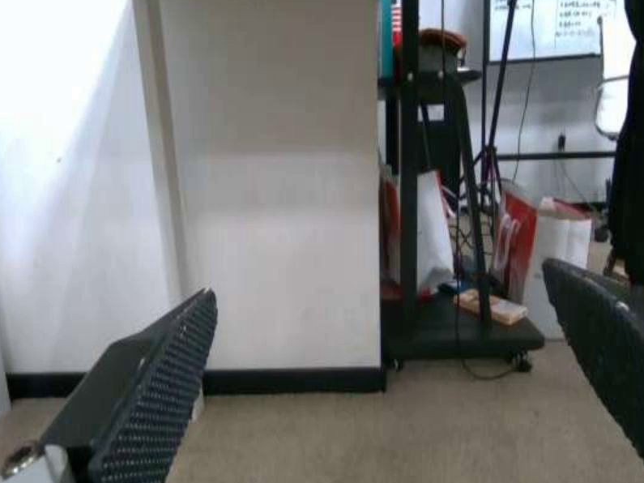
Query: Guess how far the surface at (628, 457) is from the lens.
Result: around 696 millimeters
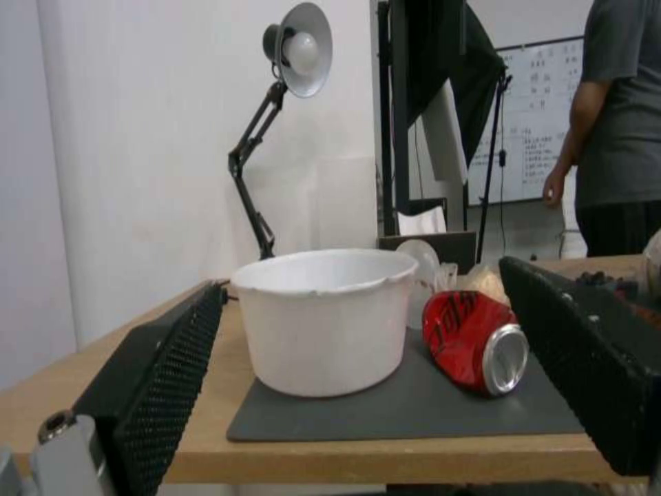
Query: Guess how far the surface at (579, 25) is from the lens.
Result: around 2431 millimeters
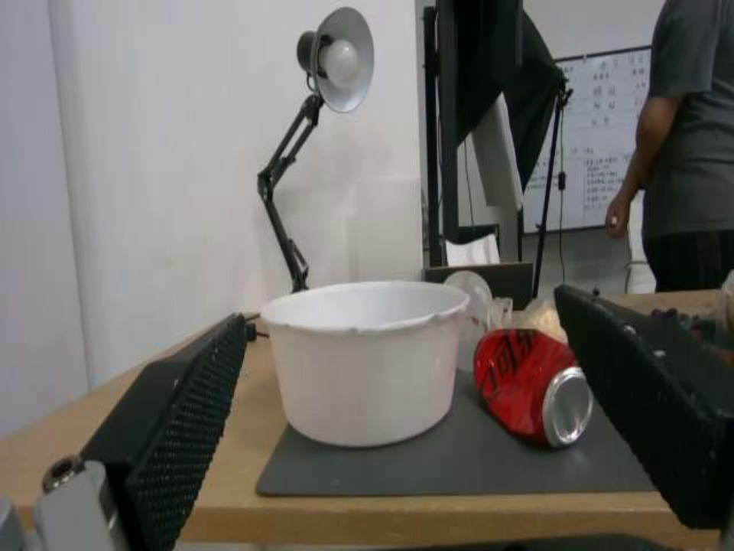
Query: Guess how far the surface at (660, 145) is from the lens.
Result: around 1139 millimeters
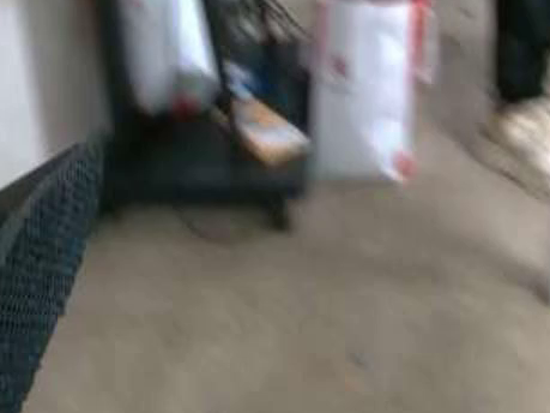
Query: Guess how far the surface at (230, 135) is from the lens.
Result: around 1035 millimeters
